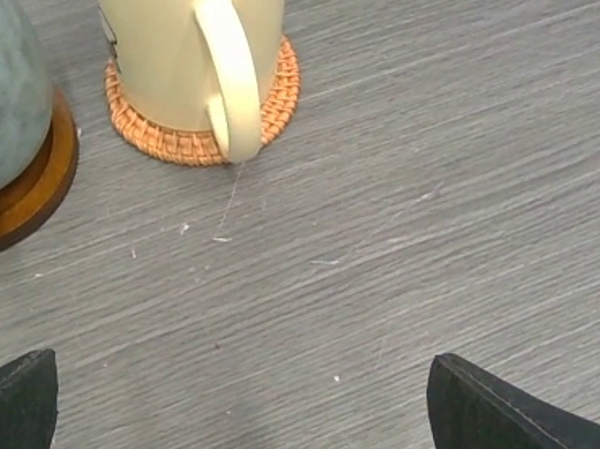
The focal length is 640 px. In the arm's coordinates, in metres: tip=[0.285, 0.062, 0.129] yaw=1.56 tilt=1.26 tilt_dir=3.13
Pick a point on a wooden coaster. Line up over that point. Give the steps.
Wooden coaster: pixel (177, 146)
Where the gripper would land: (245, 444)
Error right in the picture ≈ -0.032 m
Error up in the picture ≈ 0.136 m
Picture right, in the arm's axes = (cos(yaw), sin(yaw)) = (cos(1.56), sin(1.56)) = (0.011, 1.000)
Picture up, in the arm's axes = (-sin(yaw), cos(yaw)) = (-1.000, 0.011)
Move = error right · picture right + error up · picture up = -0.032 · (0.011, 1.000) + 0.136 · (-1.000, 0.011) = (-0.136, -0.031) m
New position = tip + move = (0.285, 0.062) + (-0.136, -0.031) = (0.149, 0.031) m
Distance to move = √((-0.136)² + (-0.031)²) = 0.139 m
Lined up already (within 0.02 m)? 0.139 ≥ 0.02, so no
